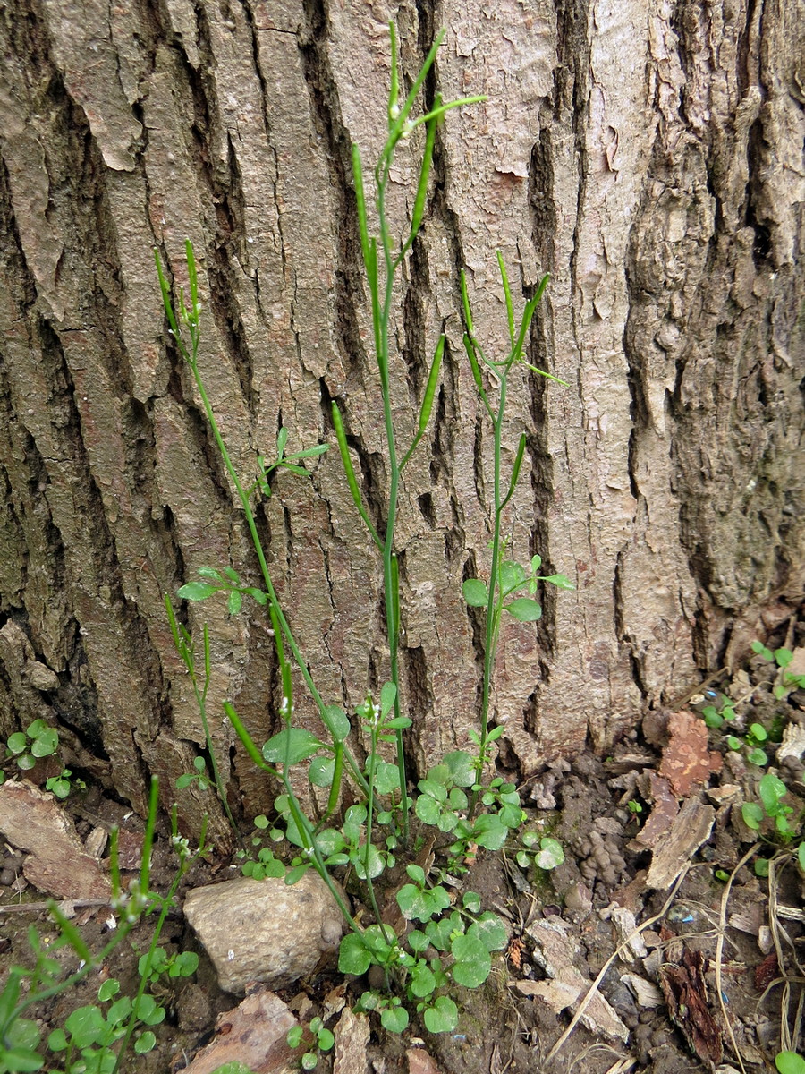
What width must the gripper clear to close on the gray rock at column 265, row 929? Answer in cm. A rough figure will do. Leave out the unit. 4
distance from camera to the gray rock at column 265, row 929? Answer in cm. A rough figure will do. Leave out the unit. 26
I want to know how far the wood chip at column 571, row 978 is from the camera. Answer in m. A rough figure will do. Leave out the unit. 0.27
